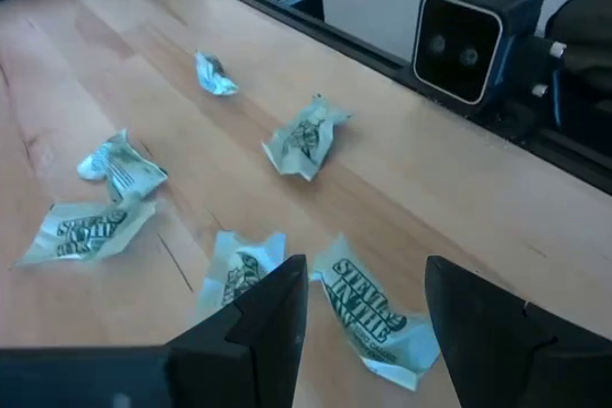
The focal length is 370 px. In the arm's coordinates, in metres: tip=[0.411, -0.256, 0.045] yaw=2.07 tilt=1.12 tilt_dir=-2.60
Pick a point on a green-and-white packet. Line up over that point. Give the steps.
Green-and-white packet: at (135, 176)
Where the gripper would land: (369, 297)
Error right in the image ~ -0.105 m
Error up in the image ~ 0.067 m
Image right, in the arm's axes = (cos(yaw), sin(yaw)) = (cos(2.07), sin(2.07)) = (-0.479, 0.878)
Image up, in the arm's axes = (-sin(yaw), cos(yaw)) = (-0.878, -0.479)
Move = error right * image right + error up * image up = -0.105 * (-0.479, 0.878) + 0.067 * (-0.878, -0.479) = (-0.009, -0.124) m
Target = tip + move = (0.411, -0.256) + (-0.009, -0.124) = (0.402, -0.380) m
Length of the move = sqrt((-0.009)**2 + (-0.124)**2) = 0.124 m
Lined up before moving (within 0.02 m)? 0.124 >= 0.02, so no
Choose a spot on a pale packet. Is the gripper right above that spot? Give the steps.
Pale packet: at (246, 260)
Where the gripper would land: (369, 297)
Error right in the image ~ -0.044 m
Error up in the image ~ 0.019 m
Image right, in the arm's axes = (cos(yaw), sin(yaw)) = (cos(2.07), sin(2.07)) = (-0.479, 0.878)
Image up, in the arm's axes = (-sin(yaw), cos(yaw)) = (-0.878, -0.479)
Move = error right * image right + error up * image up = -0.044 * (-0.479, 0.878) + 0.019 * (-0.878, -0.479) = (0.004, -0.048) m
Target = tip + move = (0.411, -0.256) + (0.004, -0.048) = (0.415, -0.304) m
Length of the move = sqrt(0.004**2 + (-0.048)**2) = 0.048 m
Lined up (within 0.02 m)? 0.048 >= 0.02, so no
